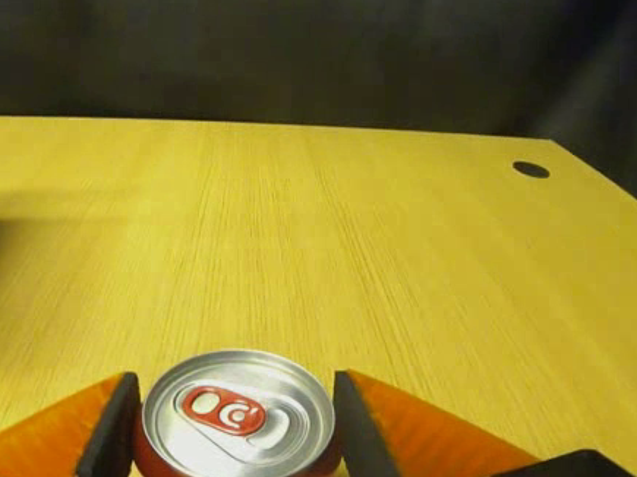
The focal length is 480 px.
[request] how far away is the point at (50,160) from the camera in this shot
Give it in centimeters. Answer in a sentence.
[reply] From where the picture was taken, the point at (50,160) is about 47.1 cm away.
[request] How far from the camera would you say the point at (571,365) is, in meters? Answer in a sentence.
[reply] Relative to the camera, the point at (571,365) sits at a depth of 0.293 m.
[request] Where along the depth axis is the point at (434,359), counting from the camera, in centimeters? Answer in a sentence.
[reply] The point at (434,359) sits 29.4 cm from the camera.
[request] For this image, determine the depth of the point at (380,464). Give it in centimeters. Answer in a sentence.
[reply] In this image, the depth of the point at (380,464) is roughly 10.3 cm.
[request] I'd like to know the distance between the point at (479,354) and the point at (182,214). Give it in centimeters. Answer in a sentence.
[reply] The segment joining the point at (479,354) and the point at (182,214) has a length of 28.6 cm.
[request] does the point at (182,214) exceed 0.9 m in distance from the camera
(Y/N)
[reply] N
